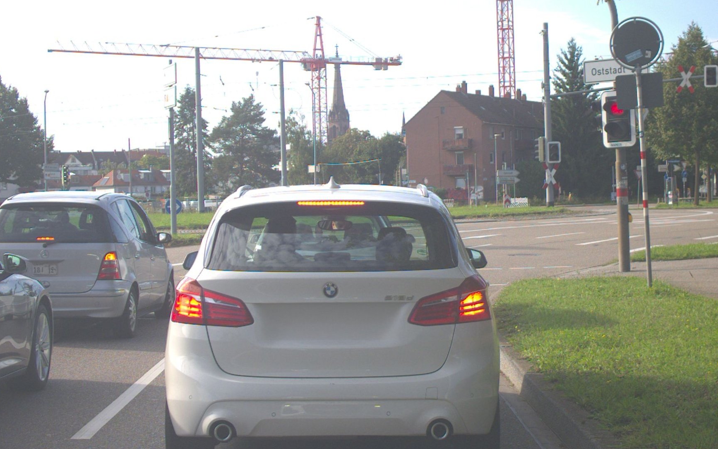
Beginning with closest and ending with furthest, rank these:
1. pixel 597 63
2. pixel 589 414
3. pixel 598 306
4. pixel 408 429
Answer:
pixel 408 429 < pixel 589 414 < pixel 598 306 < pixel 597 63

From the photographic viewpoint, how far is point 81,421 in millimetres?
9544

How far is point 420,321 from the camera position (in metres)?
7.00

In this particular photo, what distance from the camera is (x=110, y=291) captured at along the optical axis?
47.4 ft

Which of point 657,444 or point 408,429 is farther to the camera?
point 657,444

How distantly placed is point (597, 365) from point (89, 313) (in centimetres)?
590

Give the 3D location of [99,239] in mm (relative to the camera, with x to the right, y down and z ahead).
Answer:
(-2682, 153, 14639)

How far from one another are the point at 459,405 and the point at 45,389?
4794 mm

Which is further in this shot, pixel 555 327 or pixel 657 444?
pixel 555 327

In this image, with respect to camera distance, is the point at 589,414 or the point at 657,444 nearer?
the point at 657,444

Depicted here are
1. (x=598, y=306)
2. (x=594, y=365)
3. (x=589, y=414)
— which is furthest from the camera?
(x=598, y=306)

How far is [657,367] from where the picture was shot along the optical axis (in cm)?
1080

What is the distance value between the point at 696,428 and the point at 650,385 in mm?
1851

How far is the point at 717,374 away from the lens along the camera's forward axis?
10004 millimetres

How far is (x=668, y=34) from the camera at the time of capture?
59.7ft

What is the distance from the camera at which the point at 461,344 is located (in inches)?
277

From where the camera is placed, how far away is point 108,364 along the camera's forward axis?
12869mm

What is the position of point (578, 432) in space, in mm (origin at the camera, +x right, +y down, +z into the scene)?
(1315, 1239, 8502)

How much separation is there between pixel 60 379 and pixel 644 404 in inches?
194

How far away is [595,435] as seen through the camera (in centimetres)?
820

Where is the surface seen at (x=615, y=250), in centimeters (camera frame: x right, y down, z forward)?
(593, 61, 3280)

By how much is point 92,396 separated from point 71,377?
44.9 inches

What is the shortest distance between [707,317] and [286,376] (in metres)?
8.30
